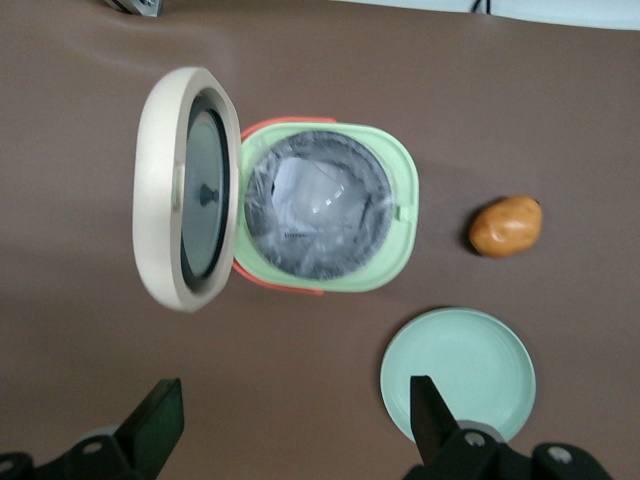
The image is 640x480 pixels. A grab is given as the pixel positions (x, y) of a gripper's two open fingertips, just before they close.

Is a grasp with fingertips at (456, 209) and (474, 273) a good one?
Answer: No

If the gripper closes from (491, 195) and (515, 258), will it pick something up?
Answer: Yes

